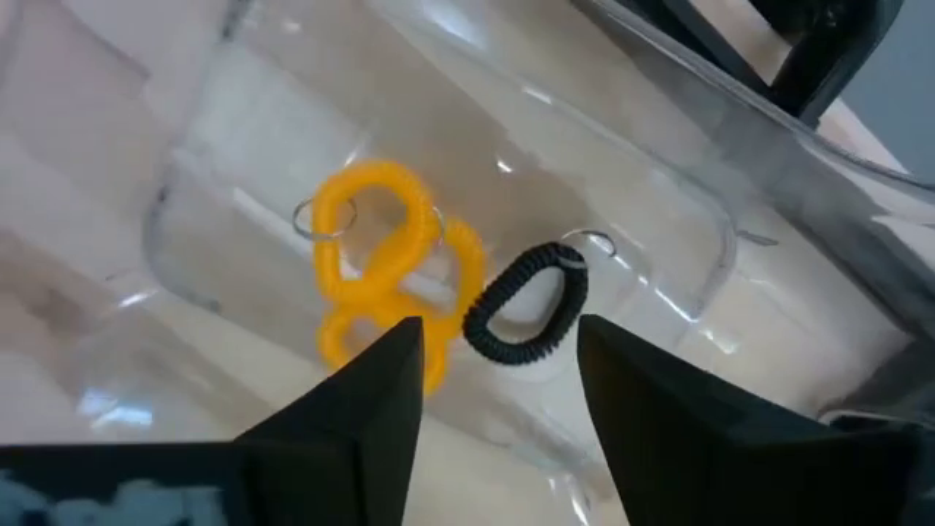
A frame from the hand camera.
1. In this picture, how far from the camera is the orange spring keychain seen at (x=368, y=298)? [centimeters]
~20.5 cm
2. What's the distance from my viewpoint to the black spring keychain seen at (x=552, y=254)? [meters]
~0.206 m
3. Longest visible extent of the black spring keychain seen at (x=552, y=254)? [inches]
~2.4 in
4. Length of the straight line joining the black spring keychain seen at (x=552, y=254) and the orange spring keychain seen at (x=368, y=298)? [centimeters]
~8.2 cm
